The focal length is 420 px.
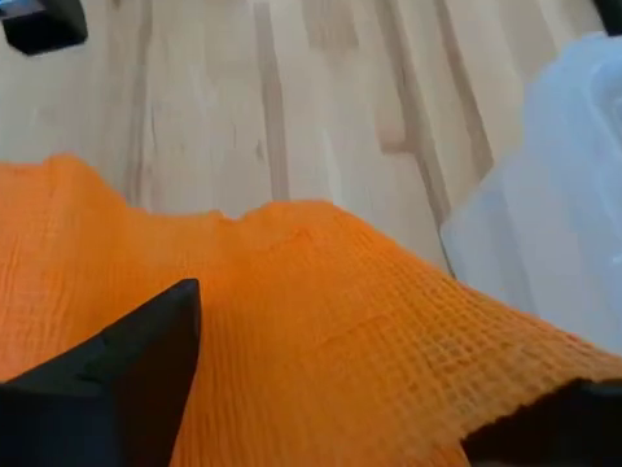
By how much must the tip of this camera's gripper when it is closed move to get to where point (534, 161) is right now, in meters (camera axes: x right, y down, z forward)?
(0.102, -0.051, 0.091)

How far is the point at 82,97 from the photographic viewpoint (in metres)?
0.311

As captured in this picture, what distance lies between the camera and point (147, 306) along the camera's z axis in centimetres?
8.3

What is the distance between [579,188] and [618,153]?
1.6cm

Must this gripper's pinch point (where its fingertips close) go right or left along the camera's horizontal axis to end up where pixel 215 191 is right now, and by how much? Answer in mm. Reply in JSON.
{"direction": "left", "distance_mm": 69}

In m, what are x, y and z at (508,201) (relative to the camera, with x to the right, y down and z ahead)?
(0.105, -0.017, 0.236)

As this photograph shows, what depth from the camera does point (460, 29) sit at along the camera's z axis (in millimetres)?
381

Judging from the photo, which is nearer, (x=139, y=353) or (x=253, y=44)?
(x=139, y=353)

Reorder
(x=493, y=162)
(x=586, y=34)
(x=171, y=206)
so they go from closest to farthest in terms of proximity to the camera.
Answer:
(x=171, y=206) → (x=493, y=162) → (x=586, y=34)

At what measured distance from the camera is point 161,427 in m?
0.075

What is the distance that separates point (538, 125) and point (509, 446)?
14.5cm

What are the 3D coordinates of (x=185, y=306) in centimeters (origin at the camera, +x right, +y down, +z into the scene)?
(-2.7, 1.6, 8.7)

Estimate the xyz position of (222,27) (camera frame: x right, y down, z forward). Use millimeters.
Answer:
(-76, -175, 350)

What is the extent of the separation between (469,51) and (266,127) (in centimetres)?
19.4

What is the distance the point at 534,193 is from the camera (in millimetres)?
210

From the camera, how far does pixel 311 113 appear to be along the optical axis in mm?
332

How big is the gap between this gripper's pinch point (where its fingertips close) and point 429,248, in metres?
0.215

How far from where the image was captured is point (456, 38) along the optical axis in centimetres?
37.7

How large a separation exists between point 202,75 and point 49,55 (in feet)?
0.417

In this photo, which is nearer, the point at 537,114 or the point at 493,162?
the point at 537,114

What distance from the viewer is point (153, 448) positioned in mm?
72

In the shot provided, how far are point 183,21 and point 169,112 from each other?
3.64 inches

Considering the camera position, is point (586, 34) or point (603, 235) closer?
point (603, 235)

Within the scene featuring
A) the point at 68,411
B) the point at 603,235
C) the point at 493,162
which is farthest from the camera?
the point at 493,162

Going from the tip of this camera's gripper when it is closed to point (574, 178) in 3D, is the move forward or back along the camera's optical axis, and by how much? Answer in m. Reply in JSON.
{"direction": "forward", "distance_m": 0.057}

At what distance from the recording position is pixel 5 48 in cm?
31.6

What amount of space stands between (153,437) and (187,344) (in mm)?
21
